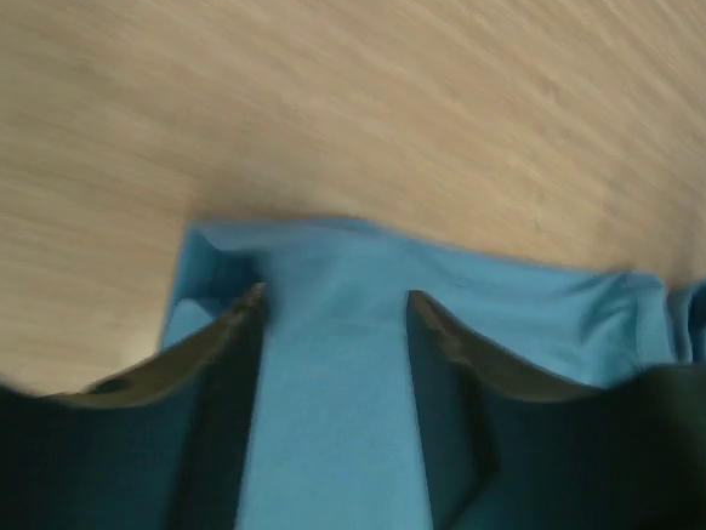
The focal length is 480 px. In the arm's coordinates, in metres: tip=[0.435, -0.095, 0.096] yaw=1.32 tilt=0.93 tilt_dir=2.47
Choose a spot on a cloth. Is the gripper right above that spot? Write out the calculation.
Cloth: pixel (336, 462)
Spot straight below the gripper: (263, 275)
Error right in the picture ≈ 0.043 m
Error up in the picture ≈ -0.104 m
Picture right, in the arm's axes = (cos(yaw), sin(yaw)) = (cos(1.32), sin(1.32)) = (0.248, 0.969)
Picture up, in the arm's axes = (-sin(yaw), cos(yaw)) = (-0.969, 0.248)
Move = error right × picture right + error up × picture up = 0.043 × (0.248, 0.969) + (-0.104) × (-0.969, 0.248) = (0.111, 0.016) m
Goal = tip + move = (0.435, -0.095) + (0.111, 0.016) = (0.546, -0.079) m
Distance to move = √(0.111² + 0.016²) = 0.112 m
Lined up (within 0.02 m)? 0.112 ≥ 0.02, so no
